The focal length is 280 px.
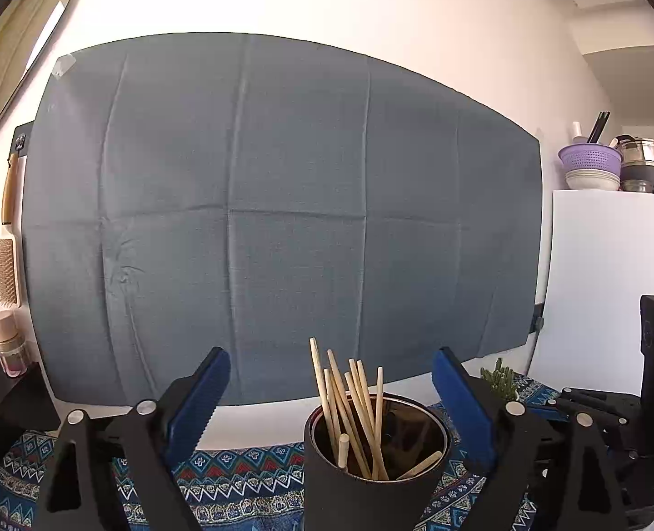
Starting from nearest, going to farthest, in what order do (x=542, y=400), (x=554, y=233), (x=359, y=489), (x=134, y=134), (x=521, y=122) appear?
(x=359, y=489)
(x=134, y=134)
(x=542, y=400)
(x=521, y=122)
(x=554, y=233)

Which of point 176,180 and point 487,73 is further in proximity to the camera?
point 487,73

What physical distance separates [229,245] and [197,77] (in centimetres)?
26.8

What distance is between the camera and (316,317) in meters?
0.428

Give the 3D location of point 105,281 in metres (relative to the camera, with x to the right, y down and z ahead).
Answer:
(-0.324, 0.020, 0.313)

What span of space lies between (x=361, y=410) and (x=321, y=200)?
0.301 metres

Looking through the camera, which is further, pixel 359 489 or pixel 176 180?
pixel 176 180

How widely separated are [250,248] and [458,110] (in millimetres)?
501

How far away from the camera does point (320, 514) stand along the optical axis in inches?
5.65

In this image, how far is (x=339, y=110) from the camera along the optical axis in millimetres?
399

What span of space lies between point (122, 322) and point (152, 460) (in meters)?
0.383

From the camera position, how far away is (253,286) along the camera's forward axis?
0.390 m

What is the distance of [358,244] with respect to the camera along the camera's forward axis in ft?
1.431

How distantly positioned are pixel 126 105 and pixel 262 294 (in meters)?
0.368

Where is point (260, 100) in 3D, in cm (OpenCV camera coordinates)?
(-9.9, -24.6, 35.7)

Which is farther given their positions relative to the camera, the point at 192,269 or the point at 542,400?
the point at 542,400

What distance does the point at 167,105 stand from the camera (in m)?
0.310

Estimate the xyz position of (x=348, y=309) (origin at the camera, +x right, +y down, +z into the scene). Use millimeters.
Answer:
(35, 70, 446)

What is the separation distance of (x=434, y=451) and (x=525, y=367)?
809 millimetres

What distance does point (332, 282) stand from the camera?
430 millimetres

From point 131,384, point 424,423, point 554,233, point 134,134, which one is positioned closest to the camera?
point 424,423

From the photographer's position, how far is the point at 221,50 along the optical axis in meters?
0.320

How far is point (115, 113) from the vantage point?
281mm
